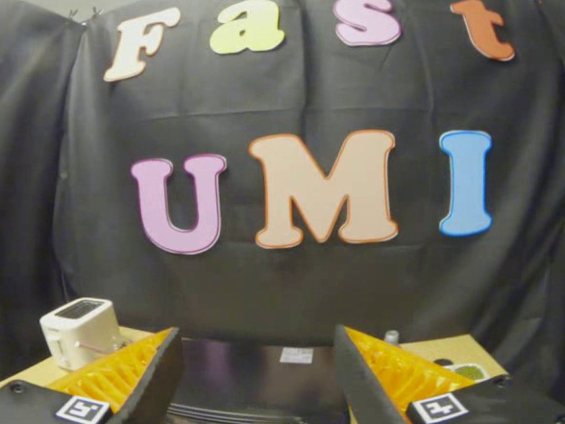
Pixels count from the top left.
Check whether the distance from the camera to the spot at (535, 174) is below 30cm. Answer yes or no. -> no
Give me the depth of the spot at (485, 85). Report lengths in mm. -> 667
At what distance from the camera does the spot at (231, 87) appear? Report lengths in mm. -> 780
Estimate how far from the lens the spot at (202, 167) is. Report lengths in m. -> 0.803
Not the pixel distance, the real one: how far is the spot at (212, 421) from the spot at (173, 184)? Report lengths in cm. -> 69.2
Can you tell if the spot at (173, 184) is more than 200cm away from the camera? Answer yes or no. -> no
